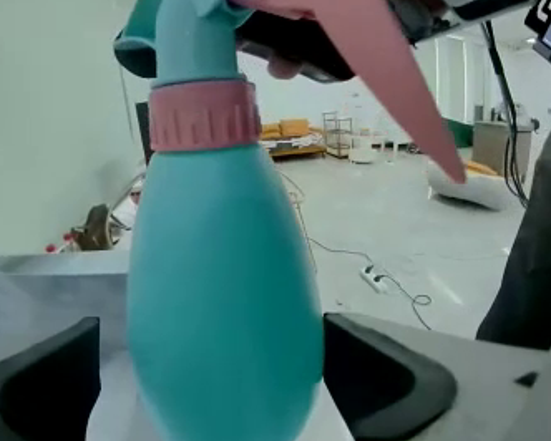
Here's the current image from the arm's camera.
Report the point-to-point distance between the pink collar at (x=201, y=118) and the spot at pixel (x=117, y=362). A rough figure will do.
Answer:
~13 in.
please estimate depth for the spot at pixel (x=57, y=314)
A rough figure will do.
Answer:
~9 in.
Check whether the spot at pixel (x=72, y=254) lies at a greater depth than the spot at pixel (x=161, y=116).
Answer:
Yes.
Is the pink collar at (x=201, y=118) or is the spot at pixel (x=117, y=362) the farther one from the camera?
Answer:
The spot at pixel (x=117, y=362).
